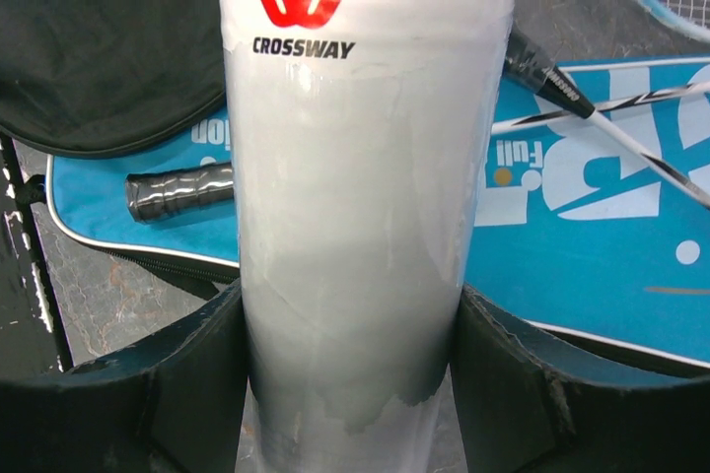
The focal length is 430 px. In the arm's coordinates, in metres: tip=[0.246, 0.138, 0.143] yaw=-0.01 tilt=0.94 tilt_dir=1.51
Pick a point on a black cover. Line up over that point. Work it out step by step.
Black cover: pixel (89, 74)
Spot straight below the gripper: (351, 285)
Offset right in the picture ≈ -0.146 m
Offset up in the picture ≈ 0.116 m
Picture right, in the arm's axes = (cos(yaw), sin(yaw)) = (cos(-0.01), sin(-0.01)) = (1.000, -0.010)
Picture up, in the arm's axes = (-sin(yaw), cos(yaw)) = (0.010, 1.000)
Move = offset right × picture right + offset up × picture up = -0.146 × (1.000, -0.010) + 0.116 × (0.010, 1.000) = (-0.145, 0.117) m
New position = tip + move = (0.246, 0.138) + (-0.145, 0.117) = (0.101, 0.255) m
Length of the move = √((-0.145)² + 0.117²) = 0.186 m
Already lined up (within 0.02 m)? 0.186 ≥ 0.02, so no
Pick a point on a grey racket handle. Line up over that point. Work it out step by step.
Grey racket handle: pixel (165, 194)
Spot straight below the gripper: (351, 285)
Offset right in the picture ≈ -0.102 m
Offset up in the picture ≈ 0.047 m
Picture right, in the arm's axes = (cos(yaw), sin(yaw)) = (cos(-0.01), sin(-0.01)) = (1.000, -0.010)
Picture up, in the arm's axes = (-sin(yaw), cos(yaw)) = (0.010, 1.000)
Move = offset right × picture right + offset up × picture up = -0.102 × (1.000, -0.010) + 0.047 × (0.010, 1.000) = (-0.102, 0.048) m
New position = tip + move = (0.246, 0.138) + (-0.102, 0.048) = (0.144, 0.186) m
Length of the move = √((-0.102)² + 0.048²) = 0.113 m
Already lined up (within 0.02 m)? 0.113 ≥ 0.02, so no
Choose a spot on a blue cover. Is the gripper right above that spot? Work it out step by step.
Blue cover: pixel (605, 260)
Spot straight below the gripper: (351, 285)
Offset right in the picture ≈ 0.174 m
Offset up in the picture ≈ 0.007 m
Picture right, in the arm's axes = (cos(yaw), sin(yaw)) = (cos(-0.01), sin(-0.01)) = (1.000, -0.010)
Picture up, in the arm's axes = (-sin(yaw), cos(yaw)) = (0.010, 1.000)
Move = offset right × picture right + offset up × picture up = 0.174 × (1.000, -0.010) + 0.007 × (0.010, 1.000) = (0.174, 0.005) m
New position = tip + move = (0.246, 0.138) + (0.174, 0.005) = (0.420, 0.143) m
Length of the move = √(0.174² + 0.005²) = 0.174 m
Lined up (within 0.02 m)? 0.174 ≥ 0.02, so no
